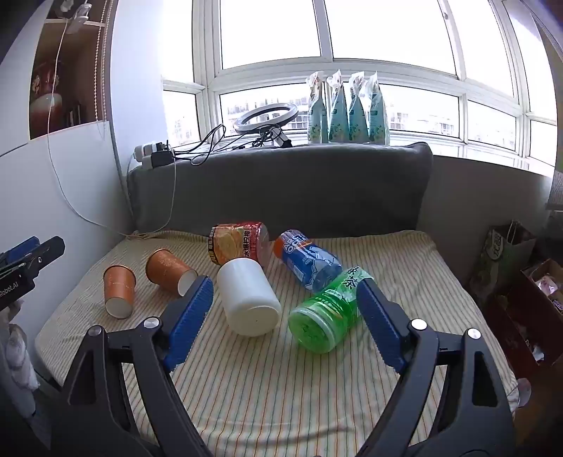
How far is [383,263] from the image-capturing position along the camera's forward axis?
0.347 m

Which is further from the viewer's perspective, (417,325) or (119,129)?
(119,129)

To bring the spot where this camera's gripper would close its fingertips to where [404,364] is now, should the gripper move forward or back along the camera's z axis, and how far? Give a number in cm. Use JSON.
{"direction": "back", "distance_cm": 7.4}

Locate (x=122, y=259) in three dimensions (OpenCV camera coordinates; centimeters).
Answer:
(-40.4, 9.4, 43.3)

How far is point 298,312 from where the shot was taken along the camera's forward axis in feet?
0.708

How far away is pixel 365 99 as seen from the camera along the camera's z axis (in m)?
0.523

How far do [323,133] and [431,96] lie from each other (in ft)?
3.166

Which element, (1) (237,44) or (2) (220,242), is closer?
(2) (220,242)

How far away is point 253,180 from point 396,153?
1.059 feet

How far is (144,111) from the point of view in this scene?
0.601m

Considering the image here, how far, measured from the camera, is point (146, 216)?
55.8 centimetres

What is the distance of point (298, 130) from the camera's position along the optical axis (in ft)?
3.523

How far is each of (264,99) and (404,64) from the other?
859 mm

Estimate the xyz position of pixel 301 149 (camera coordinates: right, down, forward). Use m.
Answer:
(0.039, -0.156, 0.444)

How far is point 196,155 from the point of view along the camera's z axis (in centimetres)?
50.7

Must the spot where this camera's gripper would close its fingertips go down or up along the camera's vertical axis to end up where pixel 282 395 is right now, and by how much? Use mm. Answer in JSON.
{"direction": "down", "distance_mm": 144}

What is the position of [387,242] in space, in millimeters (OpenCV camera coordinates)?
(211, 41, 400)

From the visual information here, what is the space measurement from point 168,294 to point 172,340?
326 millimetres

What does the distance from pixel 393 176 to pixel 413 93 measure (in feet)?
3.142

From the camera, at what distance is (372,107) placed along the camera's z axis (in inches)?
20.74

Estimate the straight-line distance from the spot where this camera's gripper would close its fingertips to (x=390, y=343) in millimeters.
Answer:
75

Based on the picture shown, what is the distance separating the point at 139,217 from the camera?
1.859 ft

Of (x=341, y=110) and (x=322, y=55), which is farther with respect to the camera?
(x=322, y=55)

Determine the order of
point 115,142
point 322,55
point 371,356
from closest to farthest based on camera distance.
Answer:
1. point 371,356
2. point 115,142
3. point 322,55

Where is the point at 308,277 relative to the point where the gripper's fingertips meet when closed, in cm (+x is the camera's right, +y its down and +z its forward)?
(3.4, 4.0, 16.2)

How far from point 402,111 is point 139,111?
1.293 metres

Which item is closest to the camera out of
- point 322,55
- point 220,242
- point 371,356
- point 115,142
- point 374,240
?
point 371,356
